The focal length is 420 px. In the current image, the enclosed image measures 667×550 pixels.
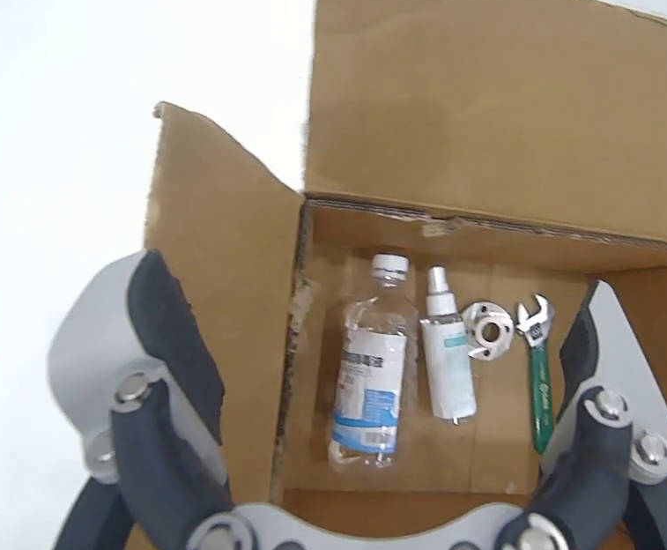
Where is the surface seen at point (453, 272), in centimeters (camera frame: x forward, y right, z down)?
(40.2, 11.7, -0.2)

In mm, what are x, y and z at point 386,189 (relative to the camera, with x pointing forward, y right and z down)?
(235, 30, -48)

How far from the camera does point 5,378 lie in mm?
379

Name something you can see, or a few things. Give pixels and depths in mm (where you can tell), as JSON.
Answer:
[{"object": "green-handled wrench", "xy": [538, 378], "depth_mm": 391}, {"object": "white spray bottle", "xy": [447, 361], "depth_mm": 361}, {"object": "clear bottle", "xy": [372, 369]}, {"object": "metal flange", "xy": [487, 330], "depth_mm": 396}]

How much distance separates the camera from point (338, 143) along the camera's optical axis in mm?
213

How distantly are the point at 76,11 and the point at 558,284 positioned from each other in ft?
1.752

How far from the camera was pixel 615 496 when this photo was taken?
2.49 inches

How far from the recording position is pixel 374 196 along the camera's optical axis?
0.241 meters

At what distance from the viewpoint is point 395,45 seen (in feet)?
0.564

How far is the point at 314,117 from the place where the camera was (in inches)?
7.96

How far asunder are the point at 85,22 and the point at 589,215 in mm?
462

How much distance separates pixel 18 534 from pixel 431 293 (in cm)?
41.2

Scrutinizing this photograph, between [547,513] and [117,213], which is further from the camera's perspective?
[117,213]

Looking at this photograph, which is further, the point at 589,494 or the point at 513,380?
the point at 513,380

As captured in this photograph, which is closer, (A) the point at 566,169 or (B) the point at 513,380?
(A) the point at 566,169

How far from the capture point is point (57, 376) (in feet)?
0.289

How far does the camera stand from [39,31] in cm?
39.5

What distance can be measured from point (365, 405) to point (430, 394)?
0.074 metres
